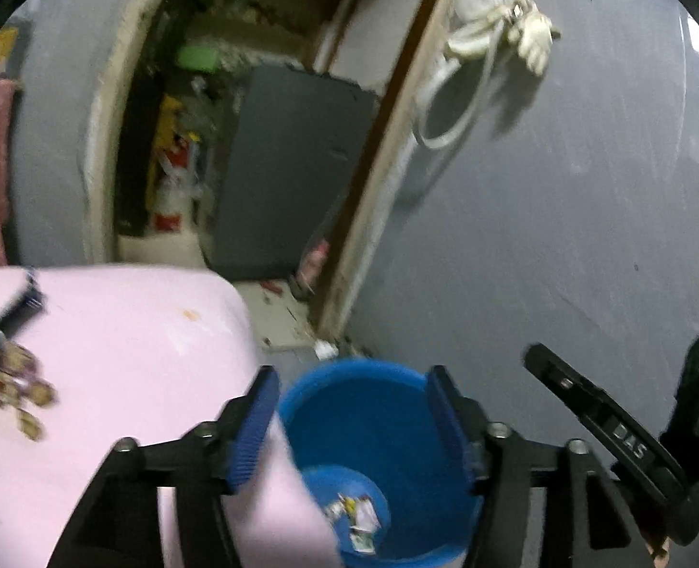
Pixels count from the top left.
By my estimate, the spot at pixel (322, 160) is 1.04 m from the camera.
Seen from the camera, the spot at pixel (519, 154) lies at a depth of 0.56 m.
The scene depth at the spot at pixel (243, 336) is 0.24 m.
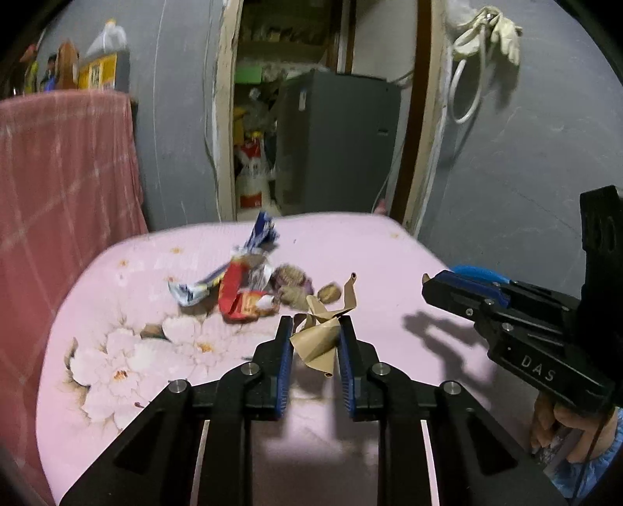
By my estimate, the spot at pixel (129, 219) is 0.39 m from the camera.
Seen from the camera, the spot at pixel (261, 381) lies at a depth of 0.07 m.
The scene depth at the spot at pixel (381, 150) is 1.09 m.
